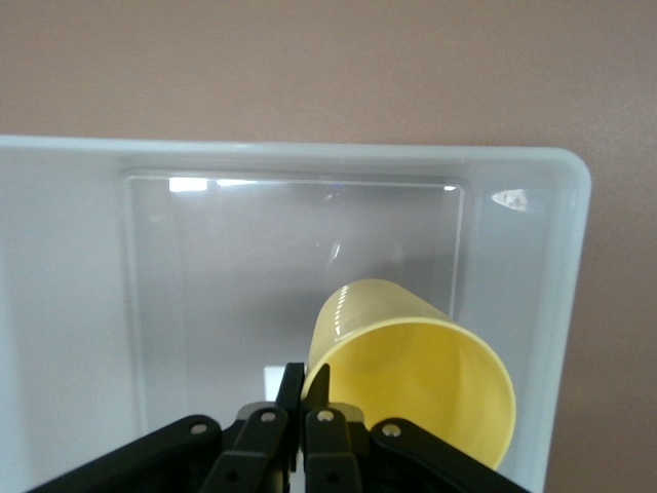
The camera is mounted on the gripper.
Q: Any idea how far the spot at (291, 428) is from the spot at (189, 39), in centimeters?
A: about 22.3 cm
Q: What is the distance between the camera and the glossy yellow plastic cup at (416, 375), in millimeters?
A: about 205 mm
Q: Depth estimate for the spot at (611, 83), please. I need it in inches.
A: about 9.1 in
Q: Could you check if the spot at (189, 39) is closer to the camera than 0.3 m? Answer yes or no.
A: yes
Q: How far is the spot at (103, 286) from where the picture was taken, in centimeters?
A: about 24.3 cm
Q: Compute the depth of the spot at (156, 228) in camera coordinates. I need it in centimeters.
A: about 25.4 cm
